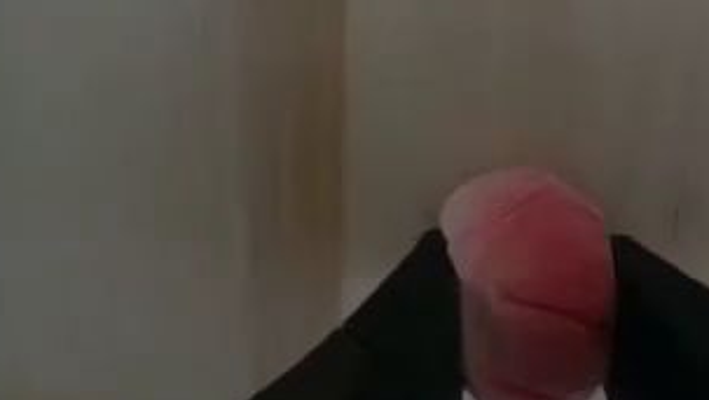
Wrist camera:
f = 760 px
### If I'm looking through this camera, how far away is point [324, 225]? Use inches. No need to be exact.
4

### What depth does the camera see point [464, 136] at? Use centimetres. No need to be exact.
11

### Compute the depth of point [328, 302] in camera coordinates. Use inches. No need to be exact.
5

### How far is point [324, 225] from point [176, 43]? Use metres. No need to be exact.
0.03

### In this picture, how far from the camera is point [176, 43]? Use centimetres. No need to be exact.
10

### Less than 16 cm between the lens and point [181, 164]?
Yes.

